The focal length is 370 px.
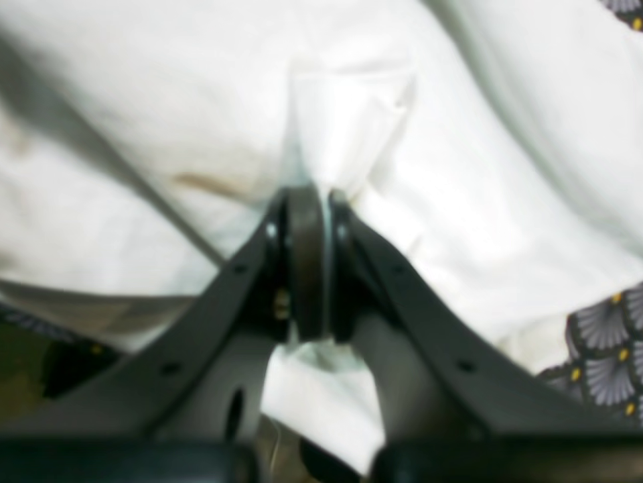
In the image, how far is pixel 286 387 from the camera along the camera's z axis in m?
0.121

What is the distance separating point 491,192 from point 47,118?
145 mm

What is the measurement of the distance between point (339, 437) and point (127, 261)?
91 mm

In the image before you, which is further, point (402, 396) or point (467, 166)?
point (467, 166)

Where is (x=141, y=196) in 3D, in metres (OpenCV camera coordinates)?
(-0.056, -0.014, 0.115)

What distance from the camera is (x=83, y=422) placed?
47 mm

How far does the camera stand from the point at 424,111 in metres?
0.125

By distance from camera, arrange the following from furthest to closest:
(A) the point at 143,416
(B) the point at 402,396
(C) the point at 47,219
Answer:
(C) the point at 47,219
(B) the point at 402,396
(A) the point at 143,416

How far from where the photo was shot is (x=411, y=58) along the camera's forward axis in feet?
0.399

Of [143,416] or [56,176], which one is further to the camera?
[56,176]

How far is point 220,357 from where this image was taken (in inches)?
2.45

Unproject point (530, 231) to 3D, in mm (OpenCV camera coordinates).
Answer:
(77, -4, 135)

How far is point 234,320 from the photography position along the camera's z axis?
0.070 meters

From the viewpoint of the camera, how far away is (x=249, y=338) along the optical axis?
7.8cm

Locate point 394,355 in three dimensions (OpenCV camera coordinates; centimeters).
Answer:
(1.5, 2.3, 7.3)

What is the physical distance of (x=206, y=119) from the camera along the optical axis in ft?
0.352

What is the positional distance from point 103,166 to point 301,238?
6.8 centimetres

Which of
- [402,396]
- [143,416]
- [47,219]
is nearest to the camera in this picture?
[143,416]

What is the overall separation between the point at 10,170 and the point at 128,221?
3.5 centimetres

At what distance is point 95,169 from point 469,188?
12.3cm

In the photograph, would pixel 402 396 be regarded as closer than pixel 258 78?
Yes

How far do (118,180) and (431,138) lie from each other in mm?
103

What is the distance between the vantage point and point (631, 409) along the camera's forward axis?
0.179m
